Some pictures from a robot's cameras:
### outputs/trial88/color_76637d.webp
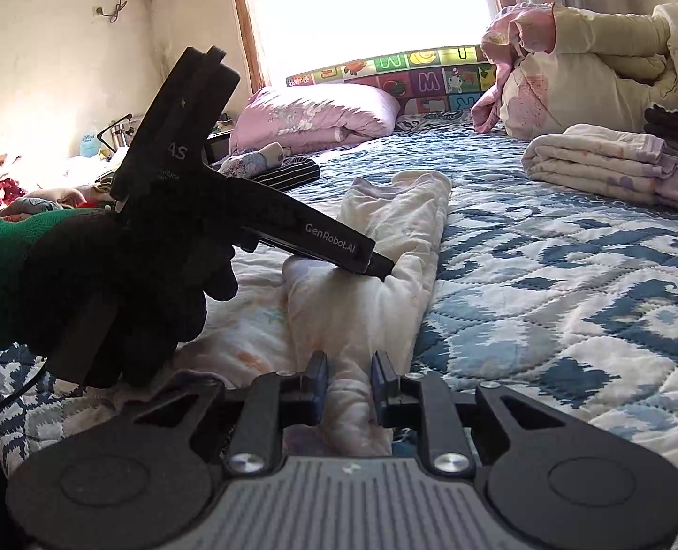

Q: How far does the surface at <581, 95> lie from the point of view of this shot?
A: Approx. 58 centimeters
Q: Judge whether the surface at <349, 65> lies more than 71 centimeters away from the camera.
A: Yes
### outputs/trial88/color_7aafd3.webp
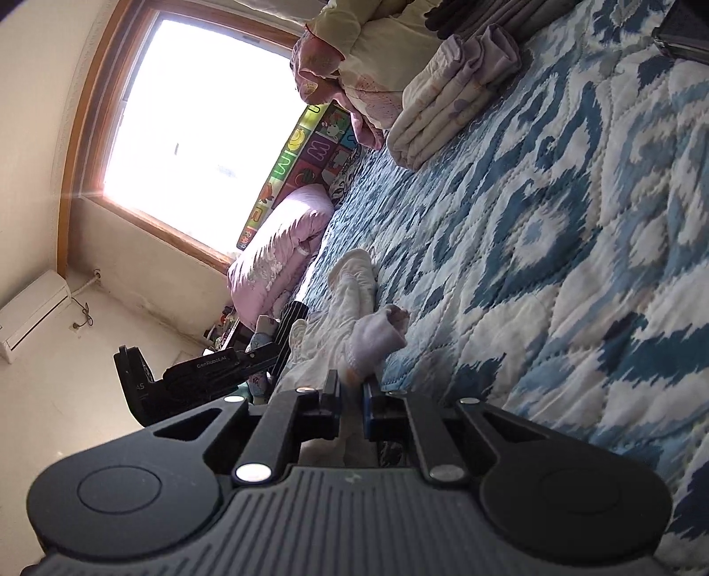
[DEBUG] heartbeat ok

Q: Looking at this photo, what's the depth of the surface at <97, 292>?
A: Approx. 215 centimeters
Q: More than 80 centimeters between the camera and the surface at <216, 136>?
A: Yes
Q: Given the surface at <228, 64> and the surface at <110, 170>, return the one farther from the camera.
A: The surface at <110, 170>
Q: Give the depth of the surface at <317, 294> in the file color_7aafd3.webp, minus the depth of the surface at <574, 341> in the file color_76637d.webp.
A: 54 centimeters
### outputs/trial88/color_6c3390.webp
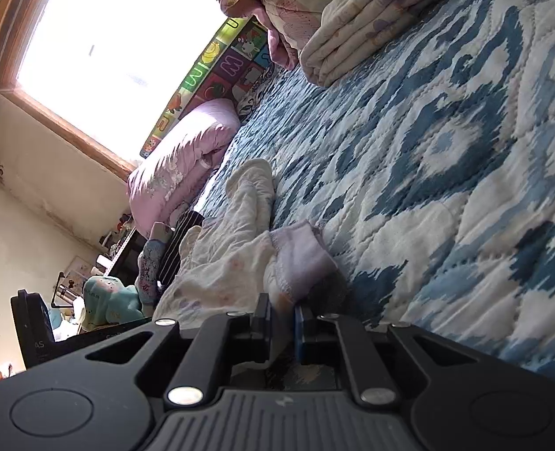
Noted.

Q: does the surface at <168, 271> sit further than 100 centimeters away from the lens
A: No
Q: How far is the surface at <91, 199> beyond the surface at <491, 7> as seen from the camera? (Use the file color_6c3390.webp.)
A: Approx. 194 centimeters
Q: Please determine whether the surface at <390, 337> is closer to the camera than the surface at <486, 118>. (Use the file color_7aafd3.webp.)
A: Yes
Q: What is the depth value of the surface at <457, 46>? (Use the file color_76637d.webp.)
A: Approx. 135 centimeters
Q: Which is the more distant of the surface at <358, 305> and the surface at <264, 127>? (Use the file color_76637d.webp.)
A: The surface at <264, 127>
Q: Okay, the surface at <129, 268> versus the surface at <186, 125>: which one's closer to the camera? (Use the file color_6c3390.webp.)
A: The surface at <186, 125>
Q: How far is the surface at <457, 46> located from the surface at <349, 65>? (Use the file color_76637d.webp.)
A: Approx. 56 centimeters
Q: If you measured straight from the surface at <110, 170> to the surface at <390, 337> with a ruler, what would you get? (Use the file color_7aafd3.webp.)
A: Approx. 256 centimeters
